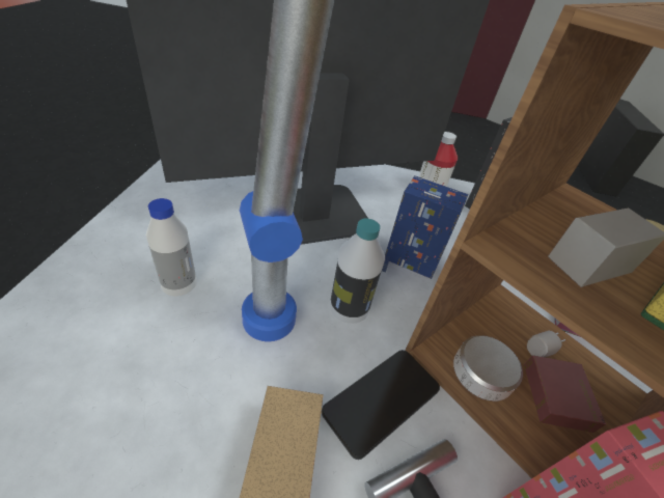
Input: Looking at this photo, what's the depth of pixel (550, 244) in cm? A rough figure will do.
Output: Around 41 cm.
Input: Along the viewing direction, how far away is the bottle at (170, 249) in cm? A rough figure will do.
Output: Around 51 cm.
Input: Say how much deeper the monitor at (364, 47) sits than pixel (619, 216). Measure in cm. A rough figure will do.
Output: Around 20 cm.
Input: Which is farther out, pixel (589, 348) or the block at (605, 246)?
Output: Pixel (589, 348).
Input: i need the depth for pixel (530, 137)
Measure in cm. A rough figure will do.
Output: Around 34 cm.
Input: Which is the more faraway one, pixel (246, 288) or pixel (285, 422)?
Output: Pixel (246, 288).
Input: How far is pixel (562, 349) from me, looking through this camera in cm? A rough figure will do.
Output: Around 58 cm.
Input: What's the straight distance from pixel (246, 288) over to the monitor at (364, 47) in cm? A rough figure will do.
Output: Around 42 cm.
